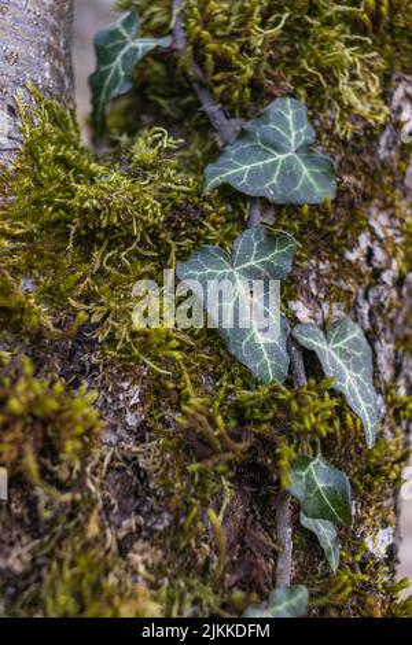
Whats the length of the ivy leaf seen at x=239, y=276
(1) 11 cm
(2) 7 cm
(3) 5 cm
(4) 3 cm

3

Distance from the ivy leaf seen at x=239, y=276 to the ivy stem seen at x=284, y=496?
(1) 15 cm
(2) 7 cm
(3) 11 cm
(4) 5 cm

2

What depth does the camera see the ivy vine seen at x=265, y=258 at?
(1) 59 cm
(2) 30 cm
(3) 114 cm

2

